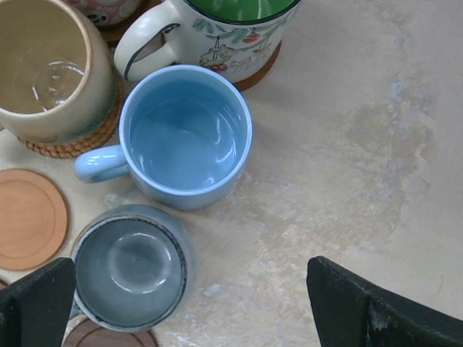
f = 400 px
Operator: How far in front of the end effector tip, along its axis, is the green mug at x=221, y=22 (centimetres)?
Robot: 16.6 centimetres
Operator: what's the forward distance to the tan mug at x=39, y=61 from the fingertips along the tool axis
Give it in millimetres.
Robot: 223 millimetres
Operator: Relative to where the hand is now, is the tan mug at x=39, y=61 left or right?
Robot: left
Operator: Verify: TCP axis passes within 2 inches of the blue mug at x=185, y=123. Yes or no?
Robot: no
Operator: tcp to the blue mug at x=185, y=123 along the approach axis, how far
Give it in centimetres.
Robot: 20.6 centimetres
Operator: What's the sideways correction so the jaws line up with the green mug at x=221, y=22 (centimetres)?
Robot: 1.9 centimetres right
